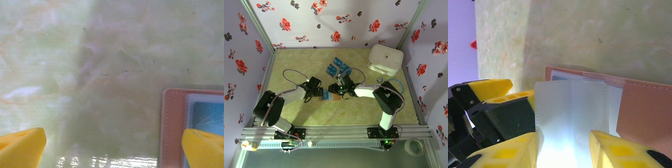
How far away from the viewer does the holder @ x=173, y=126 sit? 10.9 centimeters.
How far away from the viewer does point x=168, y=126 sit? 10.9 centimeters.
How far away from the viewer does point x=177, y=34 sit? 11.1 centimeters.
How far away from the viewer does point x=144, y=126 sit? 10.9 centimeters.
